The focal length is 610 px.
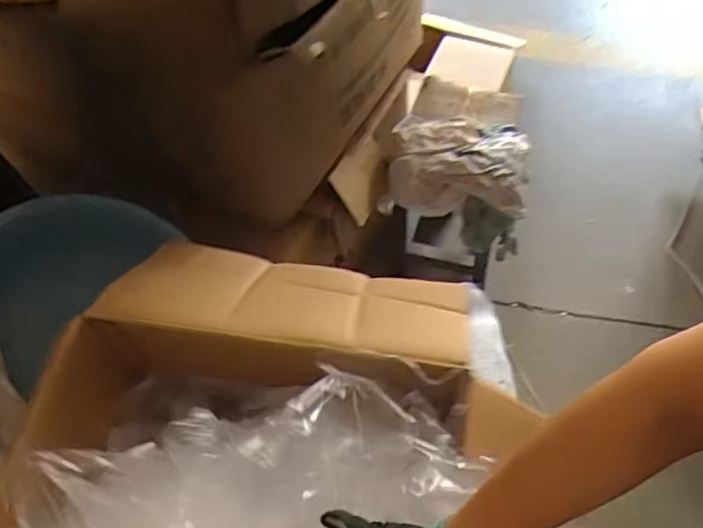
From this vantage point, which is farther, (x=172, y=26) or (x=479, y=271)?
(x=479, y=271)

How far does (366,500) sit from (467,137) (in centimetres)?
92.7

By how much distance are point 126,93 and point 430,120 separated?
58.6cm

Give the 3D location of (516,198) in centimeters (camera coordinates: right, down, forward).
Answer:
(35.5, -13.8, 128.1)

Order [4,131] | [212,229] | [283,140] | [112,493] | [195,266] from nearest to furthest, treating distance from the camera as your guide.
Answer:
[112,493]
[195,266]
[283,140]
[212,229]
[4,131]

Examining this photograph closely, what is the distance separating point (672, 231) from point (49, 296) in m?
1.573

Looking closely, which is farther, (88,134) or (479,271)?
(479,271)

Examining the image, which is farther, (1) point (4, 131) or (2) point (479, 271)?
(1) point (4, 131)

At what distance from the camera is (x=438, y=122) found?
4.431 feet

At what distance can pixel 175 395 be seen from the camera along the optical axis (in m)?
0.823

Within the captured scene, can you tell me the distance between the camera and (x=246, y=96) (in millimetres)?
1159

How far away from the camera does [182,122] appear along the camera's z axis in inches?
48.61

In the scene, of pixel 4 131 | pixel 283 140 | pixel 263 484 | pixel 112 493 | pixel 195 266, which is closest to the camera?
pixel 112 493

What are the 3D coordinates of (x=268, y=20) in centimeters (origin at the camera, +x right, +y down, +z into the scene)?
(-11.2, -34.9, 96.3)

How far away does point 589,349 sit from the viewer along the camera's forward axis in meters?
1.545

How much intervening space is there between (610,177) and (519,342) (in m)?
0.646

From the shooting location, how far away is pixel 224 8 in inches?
36.49

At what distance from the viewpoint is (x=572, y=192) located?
1.741 meters

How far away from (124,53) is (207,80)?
126 millimetres

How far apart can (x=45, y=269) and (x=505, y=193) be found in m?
0.844

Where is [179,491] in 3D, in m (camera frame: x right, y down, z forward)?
(-0.137, 0.185, 0.500)

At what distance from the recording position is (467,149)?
1.296 m

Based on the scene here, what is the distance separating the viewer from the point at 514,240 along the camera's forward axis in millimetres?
1409
